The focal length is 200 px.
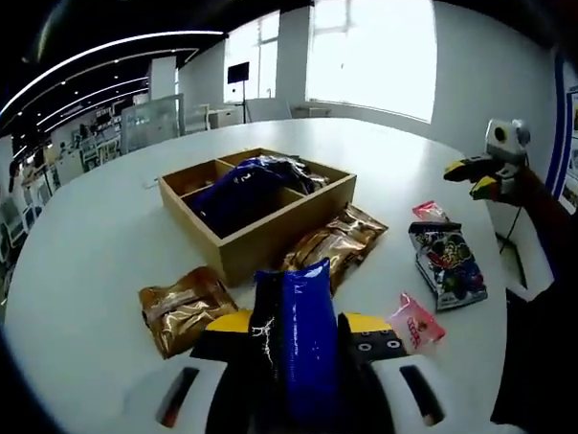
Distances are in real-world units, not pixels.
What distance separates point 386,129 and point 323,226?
1384 millimetres

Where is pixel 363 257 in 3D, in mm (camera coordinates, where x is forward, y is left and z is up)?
(187, -73, -40)

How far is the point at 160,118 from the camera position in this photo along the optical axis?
91.2 cm

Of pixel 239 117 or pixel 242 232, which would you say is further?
pixel 239 117

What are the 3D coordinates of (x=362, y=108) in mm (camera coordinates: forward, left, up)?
(2060, -872, 1311)

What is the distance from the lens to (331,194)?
0.725ft

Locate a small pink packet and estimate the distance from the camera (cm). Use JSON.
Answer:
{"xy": [416, 322], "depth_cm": 10.4}

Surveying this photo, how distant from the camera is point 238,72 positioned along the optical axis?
2.672m

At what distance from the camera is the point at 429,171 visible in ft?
1.527

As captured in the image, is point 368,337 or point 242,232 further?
point 242,232

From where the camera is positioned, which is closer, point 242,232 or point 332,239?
point 242,232

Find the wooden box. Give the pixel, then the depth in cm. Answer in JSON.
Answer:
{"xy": [265, 238], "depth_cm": 16.5}

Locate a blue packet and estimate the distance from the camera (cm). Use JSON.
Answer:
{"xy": [308, 355], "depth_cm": 7.0}

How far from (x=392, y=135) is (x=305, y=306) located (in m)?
1.238

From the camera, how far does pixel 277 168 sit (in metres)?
0.217

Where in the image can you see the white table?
(93, 245)

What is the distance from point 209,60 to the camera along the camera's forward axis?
11.247 ft

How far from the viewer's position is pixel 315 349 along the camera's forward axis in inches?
2.86

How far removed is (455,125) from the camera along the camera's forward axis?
53.47 inches

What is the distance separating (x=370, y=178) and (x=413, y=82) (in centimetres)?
214.3

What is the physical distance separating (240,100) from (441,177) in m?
3.768

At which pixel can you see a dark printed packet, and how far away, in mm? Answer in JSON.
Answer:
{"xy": [449, 262], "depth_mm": 152}

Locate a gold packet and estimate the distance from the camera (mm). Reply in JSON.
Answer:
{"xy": [184, 308], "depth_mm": 126}
